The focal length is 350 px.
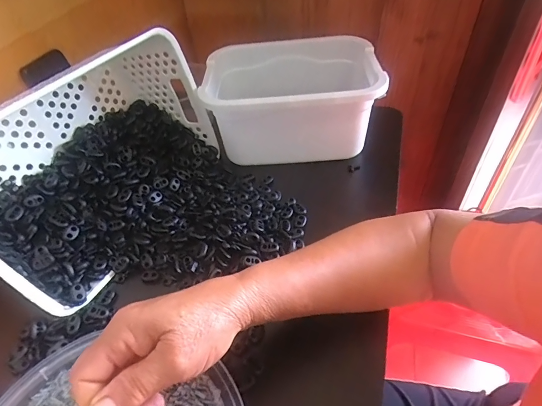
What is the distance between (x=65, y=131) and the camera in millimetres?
465

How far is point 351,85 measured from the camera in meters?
0.649

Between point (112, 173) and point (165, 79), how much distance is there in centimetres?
15.9

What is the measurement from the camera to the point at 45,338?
367 mm

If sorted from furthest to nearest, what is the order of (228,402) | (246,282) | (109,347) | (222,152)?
(222,152)
(228,402)
(246,282)
(109,347)

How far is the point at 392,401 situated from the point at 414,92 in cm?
70.3

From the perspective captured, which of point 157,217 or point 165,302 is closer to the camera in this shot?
point 165,302

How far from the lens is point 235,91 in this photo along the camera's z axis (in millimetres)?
633

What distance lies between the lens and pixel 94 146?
1.515 feet

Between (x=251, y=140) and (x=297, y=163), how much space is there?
8.6 cm

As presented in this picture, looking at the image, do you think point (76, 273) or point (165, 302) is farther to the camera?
point (76, 273)

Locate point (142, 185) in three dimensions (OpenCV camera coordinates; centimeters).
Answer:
(-17.1, -2.3, 46.7)

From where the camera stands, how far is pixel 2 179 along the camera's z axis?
411 millimetres

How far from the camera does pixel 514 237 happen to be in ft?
0.839

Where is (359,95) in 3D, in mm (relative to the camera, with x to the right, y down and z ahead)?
(112, -137, 444)

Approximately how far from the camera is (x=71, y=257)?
0.406 m

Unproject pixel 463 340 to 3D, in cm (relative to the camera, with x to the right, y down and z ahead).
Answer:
(35.4, 25.4, 64.4)

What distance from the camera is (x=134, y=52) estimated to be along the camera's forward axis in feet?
1.632

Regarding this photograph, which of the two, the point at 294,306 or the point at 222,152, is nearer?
the point at 294,306

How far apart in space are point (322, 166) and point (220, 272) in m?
0.246

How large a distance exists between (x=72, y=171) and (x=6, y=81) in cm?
17.5

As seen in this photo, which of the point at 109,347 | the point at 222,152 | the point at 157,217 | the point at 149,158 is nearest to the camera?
the point at 109,347

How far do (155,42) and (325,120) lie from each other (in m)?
0.252
